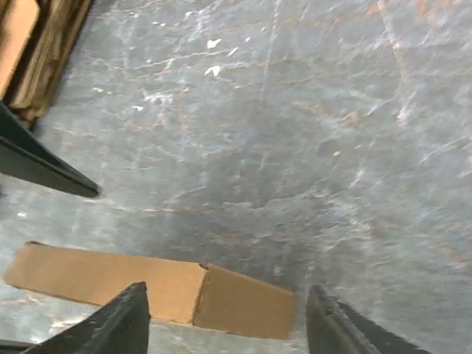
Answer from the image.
Prompt: How much do the fingers need to go left or right to get in line with the box at [204, 297]?
Response: left by 0.9 centimetres

Prompt: For this image, determine the depth of the box at [204, 297].
Response: ~18.8 centimetres

